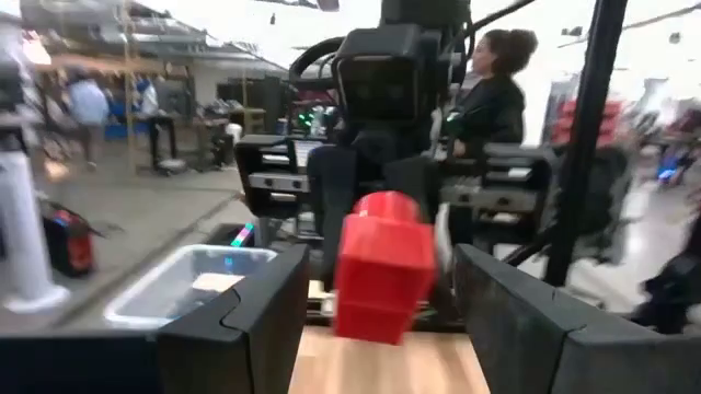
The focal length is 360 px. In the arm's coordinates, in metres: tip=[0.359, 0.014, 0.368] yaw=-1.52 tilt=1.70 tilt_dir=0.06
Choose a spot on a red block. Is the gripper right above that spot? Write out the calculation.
Red block: at (380, 266)
Spot straight below the gripper: (385, 263)
Offset right in the picture: about -0.002 m
Offset up in the picture: about -0.001 m
Picture right, in the arm's axes = (cos(yaw), sin(yaw)) = (cos(-1.52), sin(-1.52)) = (0.051, -0.999)
Picture up, in the arm's axes = (-sin(yaw), cos(yaw)) = (0.999, 0.051)
Move = offset right * picture right + offset up * picture up = -0.002 * (0.051, -0.999) + (-0.001) * (0.999, 0.051) = (-0.001, 0.002) m
Goal = tip + move = (0.359, 0.014) + (-0.001, 0.002) = (0.358, 0.016) m
Distance to move = sqrt((-0.001)^2 + 0.002^2) = 0.002 m
Lined up (within 0.02 m)? 0.002 < 0.02, so yes
